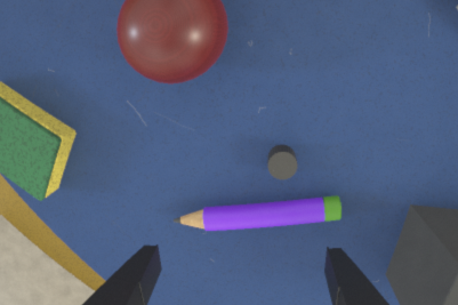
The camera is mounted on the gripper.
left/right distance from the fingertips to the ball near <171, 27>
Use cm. 3.6 centimetres left.
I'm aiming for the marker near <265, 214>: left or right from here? Right.
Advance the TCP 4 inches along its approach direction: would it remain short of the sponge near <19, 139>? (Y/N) N.
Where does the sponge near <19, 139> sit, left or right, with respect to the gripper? Left.
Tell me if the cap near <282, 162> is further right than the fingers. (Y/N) Y.
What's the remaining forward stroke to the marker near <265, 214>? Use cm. 8.1 centimetres.
